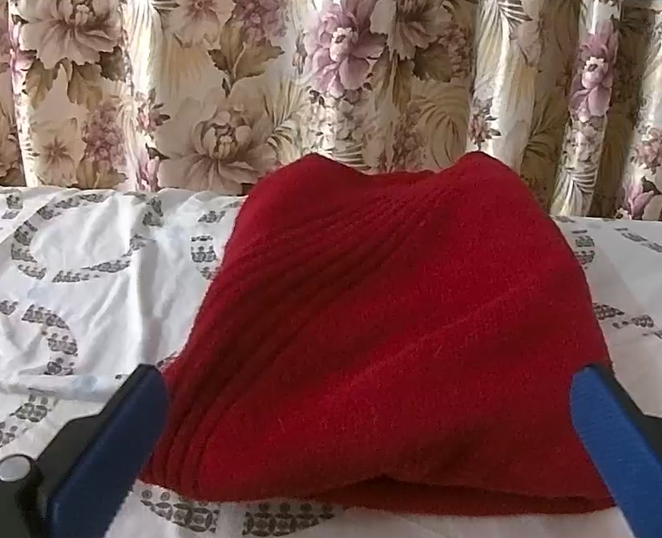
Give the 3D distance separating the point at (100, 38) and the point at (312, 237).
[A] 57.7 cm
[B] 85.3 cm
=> [A]
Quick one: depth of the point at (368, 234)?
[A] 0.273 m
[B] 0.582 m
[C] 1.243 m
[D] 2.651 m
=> [A]
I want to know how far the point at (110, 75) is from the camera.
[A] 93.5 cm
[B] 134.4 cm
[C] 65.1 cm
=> [C]
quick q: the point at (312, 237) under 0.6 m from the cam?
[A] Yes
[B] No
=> [A]
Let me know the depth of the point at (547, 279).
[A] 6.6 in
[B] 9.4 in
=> [B]
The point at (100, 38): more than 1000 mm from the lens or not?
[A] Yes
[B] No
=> [B]
